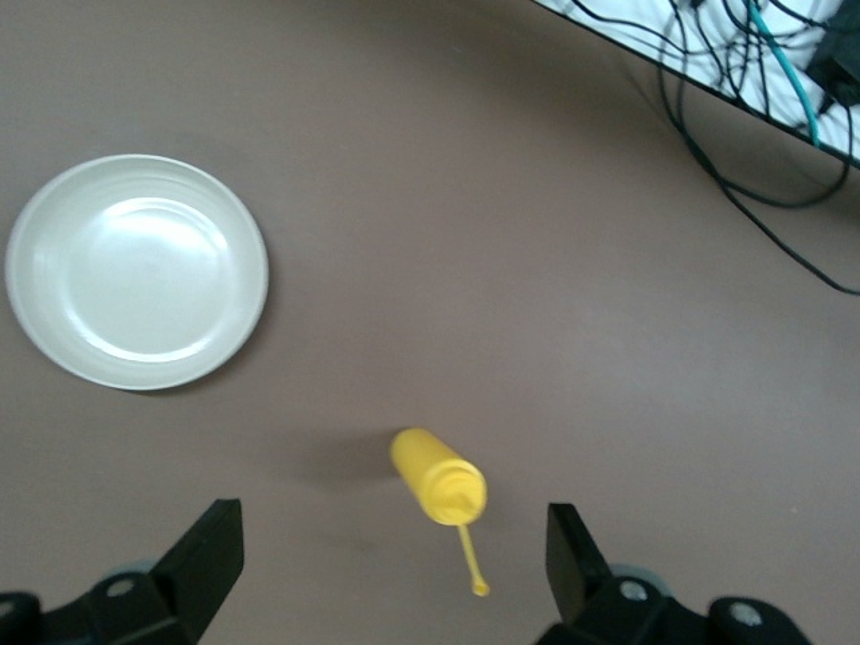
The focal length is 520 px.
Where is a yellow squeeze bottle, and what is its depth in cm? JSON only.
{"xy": [446, 484], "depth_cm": 36.4}
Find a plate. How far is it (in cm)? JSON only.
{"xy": [139, 268], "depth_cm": 45.1}
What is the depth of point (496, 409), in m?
0.526
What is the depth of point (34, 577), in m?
0.436
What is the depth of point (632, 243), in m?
0.564
